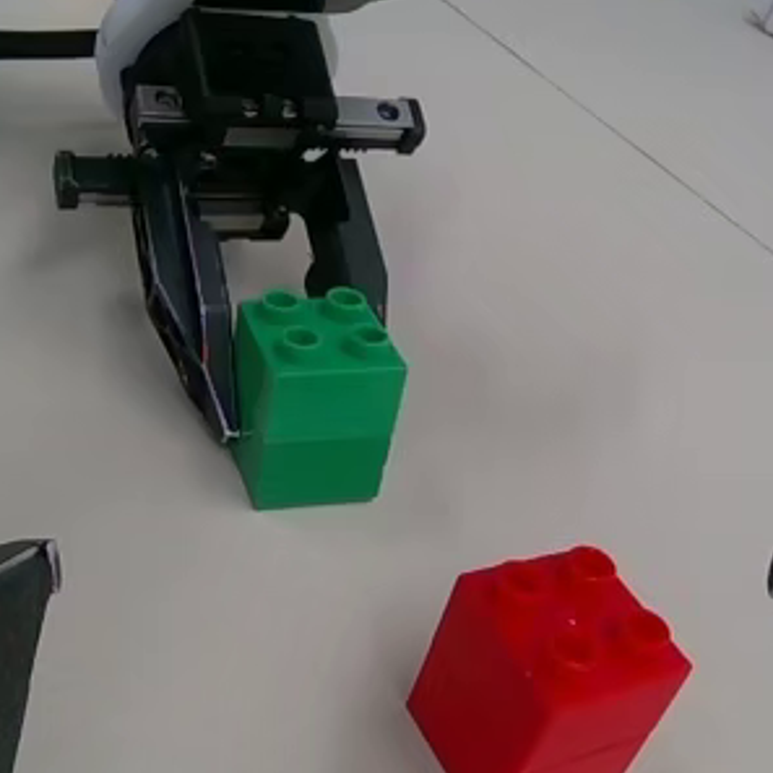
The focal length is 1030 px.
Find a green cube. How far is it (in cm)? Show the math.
Location: (318, 363)
Edges: (320, 300), (320, 503)
Size in pixels = 503 - 300 = 203 px
Actual size ~ 4.7 cm
Distance = focal length * actual size / size in pixels = 1030 * 4.7 / 203 = 23.8 cm
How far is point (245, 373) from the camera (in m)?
0.234
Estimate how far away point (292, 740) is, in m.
0.196
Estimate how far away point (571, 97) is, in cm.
52.8
